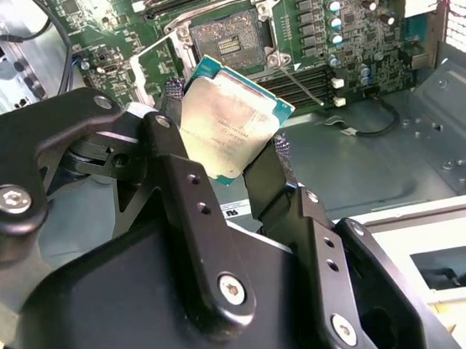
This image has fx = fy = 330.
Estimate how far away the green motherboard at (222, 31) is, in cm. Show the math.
Physical size ≈ 30.7 cm
Edge pixels: (68, 31), (426, 31)
Size in the image = 426 - 68 = 358 px
Distance = focal length * physical size / size in the image = 330 * 30.7 / 358 = 28.3 cm
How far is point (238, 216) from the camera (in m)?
0.258
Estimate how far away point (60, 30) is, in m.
0.287
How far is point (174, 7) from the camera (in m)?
0.278
